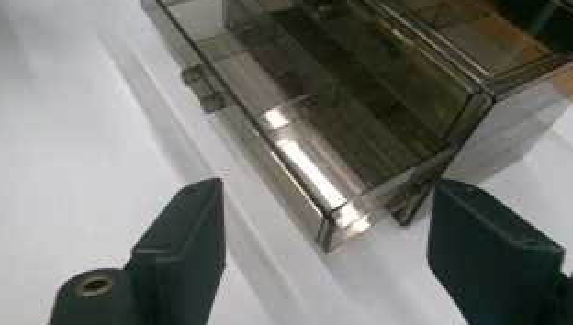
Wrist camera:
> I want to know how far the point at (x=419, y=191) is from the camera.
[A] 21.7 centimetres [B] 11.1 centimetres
[A]
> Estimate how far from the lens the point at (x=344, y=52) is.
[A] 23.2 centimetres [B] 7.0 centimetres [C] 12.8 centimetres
[A]
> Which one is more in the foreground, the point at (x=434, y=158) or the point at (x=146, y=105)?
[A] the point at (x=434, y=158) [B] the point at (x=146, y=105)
[A]
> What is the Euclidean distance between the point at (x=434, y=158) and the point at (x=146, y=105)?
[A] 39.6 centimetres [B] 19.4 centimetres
[B]
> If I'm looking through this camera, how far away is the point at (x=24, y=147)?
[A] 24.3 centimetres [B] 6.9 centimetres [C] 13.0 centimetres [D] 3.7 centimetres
[A]
